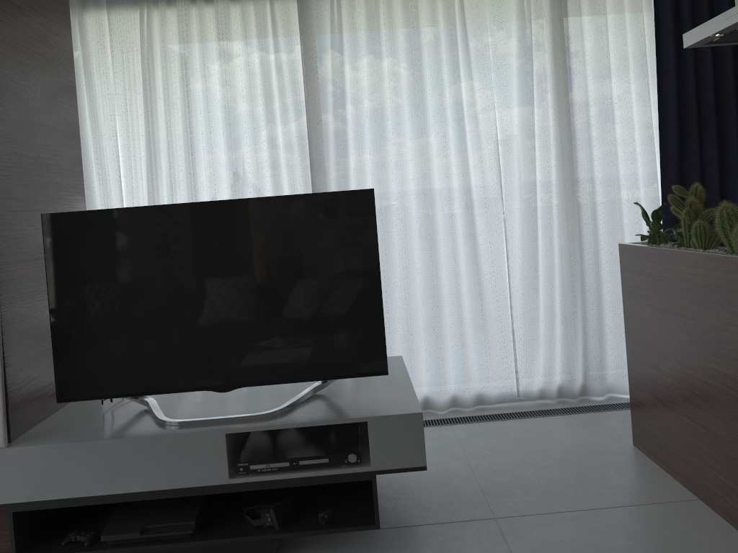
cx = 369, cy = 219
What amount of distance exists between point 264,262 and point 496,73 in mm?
2039

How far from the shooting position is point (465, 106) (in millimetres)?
3745

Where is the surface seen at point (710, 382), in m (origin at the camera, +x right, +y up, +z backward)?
(1.24, -0.59, -2.31)

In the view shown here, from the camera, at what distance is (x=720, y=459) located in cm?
229

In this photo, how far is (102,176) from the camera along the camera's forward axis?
368 cm

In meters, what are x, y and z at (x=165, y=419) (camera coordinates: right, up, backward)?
(-0.73, -0.71, -2.27)

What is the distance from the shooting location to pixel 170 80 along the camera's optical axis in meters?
3.70

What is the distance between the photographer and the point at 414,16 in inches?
144

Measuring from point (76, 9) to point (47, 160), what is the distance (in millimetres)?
1428

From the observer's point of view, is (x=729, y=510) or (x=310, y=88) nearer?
(x=729, y=510)

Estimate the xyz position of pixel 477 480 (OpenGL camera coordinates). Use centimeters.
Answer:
(47, -114, -277)

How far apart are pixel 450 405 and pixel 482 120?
1684mm

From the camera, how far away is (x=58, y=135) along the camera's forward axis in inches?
108

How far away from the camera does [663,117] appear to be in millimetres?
3694

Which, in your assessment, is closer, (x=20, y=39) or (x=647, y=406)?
(x=20, y=39)

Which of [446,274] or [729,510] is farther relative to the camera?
[446,274]

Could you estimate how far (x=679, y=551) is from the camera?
83.1 inches

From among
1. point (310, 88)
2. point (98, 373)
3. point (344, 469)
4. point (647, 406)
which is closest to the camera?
point (344, 469)

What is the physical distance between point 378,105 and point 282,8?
0.80 m

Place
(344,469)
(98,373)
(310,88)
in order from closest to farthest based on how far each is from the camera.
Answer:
(344,469)
(98,373)
(310,88)

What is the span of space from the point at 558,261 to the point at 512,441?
3.70ft

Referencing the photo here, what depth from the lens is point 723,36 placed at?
2.57 meters

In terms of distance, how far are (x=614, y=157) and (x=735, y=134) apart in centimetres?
70
